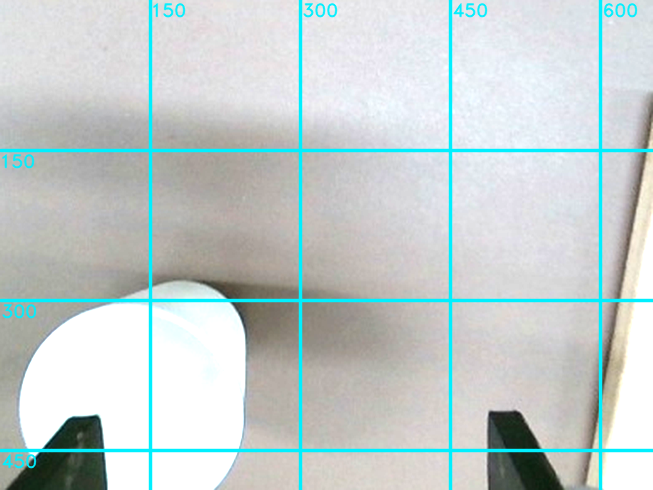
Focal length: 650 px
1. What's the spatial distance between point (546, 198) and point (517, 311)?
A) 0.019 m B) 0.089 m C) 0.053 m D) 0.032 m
C)
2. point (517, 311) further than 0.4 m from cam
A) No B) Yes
A)
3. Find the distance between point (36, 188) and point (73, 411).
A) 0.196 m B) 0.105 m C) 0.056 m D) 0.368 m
B)
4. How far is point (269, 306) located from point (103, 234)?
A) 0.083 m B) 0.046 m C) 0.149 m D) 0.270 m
A)
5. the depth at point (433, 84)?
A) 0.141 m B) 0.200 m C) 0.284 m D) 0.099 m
C)
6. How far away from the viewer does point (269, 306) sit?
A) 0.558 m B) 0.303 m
B)
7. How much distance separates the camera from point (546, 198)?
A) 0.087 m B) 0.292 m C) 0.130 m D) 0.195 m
B)
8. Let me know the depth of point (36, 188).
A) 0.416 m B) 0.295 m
B)
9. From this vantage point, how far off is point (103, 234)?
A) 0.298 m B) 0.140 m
A)
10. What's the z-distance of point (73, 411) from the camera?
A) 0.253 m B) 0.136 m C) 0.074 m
A)
